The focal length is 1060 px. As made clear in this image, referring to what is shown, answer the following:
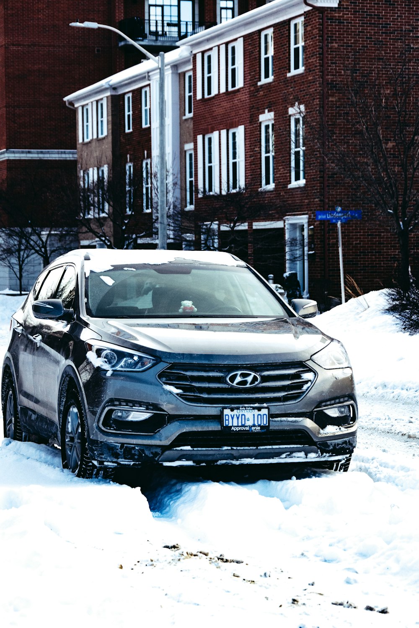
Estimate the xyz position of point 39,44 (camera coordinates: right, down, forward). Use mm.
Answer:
(-8980, -14273, 55812)

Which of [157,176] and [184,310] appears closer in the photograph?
[184,310]

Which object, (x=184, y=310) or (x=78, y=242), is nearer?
(x=184, y=310)

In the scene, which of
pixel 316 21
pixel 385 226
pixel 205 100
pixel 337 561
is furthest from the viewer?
pixel 205 100

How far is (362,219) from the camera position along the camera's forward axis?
31.1 meters

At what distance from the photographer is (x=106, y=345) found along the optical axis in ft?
22.8

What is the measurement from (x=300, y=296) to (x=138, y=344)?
24.6 meters

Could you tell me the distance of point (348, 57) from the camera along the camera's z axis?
100 ft

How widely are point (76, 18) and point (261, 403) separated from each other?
5258 cm

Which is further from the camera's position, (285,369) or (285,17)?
(285,17)

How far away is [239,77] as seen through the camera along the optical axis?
35781 mm

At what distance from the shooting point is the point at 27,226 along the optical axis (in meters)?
47.5

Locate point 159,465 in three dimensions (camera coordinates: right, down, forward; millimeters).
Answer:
(-321, 964, 6723)

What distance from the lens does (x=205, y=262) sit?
8.52 metres

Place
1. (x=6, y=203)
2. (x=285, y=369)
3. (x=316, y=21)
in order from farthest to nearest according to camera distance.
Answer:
1. (x=6, y=203)
2. (x=316, y=21)
3. (x=285, y=369)

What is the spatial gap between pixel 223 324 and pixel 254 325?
0.24m

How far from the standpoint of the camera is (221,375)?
670 cm

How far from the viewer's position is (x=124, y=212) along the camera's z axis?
4012 cm

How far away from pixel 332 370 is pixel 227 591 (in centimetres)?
268

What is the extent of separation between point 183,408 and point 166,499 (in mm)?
580

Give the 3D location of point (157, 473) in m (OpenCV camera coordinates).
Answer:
(-0.36, 1.12, 7.41)

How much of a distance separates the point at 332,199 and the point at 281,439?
24.6 metres

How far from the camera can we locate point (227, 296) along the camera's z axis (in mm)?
8203
